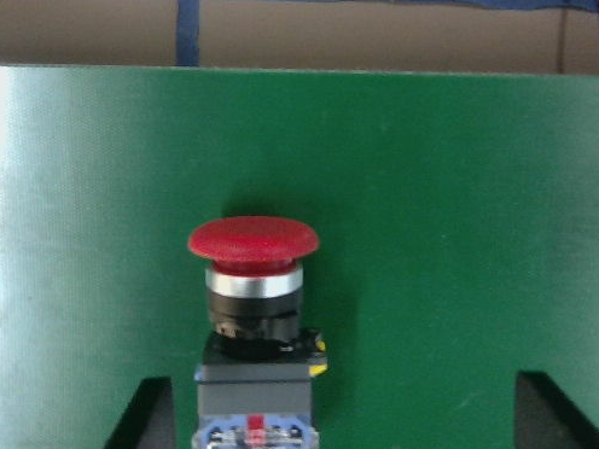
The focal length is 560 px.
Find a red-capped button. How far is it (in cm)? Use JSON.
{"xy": [245, 244], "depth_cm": 16.8}
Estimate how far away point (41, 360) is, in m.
0.190
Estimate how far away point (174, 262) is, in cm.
19.0
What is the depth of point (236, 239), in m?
0.170
